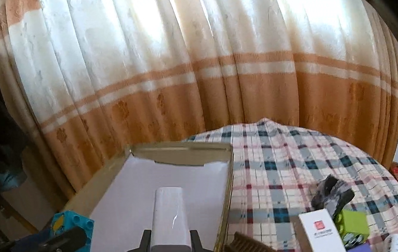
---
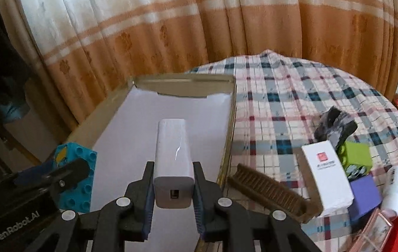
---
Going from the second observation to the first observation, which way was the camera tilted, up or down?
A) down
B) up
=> B)
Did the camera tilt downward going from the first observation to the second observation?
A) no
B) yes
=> B)
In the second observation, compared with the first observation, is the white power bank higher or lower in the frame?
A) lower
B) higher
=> B)
